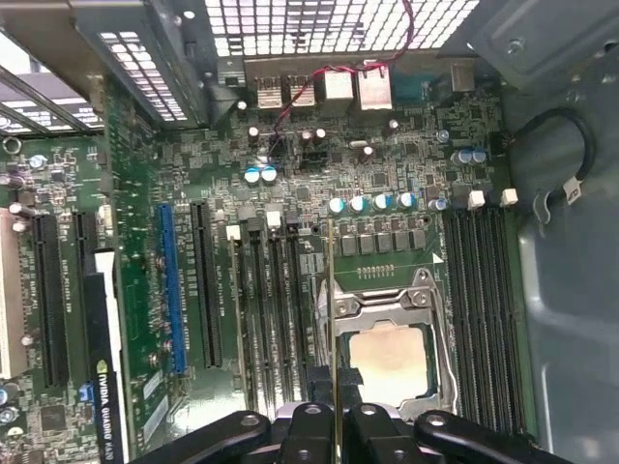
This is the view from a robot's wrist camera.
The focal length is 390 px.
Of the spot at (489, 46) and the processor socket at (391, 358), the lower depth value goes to the spot at (489, 46).
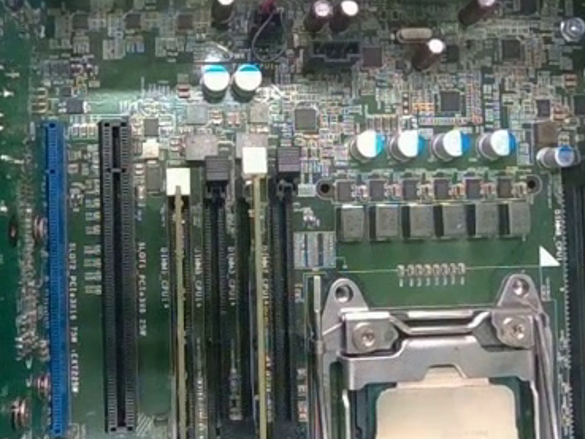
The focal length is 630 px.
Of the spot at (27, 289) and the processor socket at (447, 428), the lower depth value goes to the spot at (27, 289).
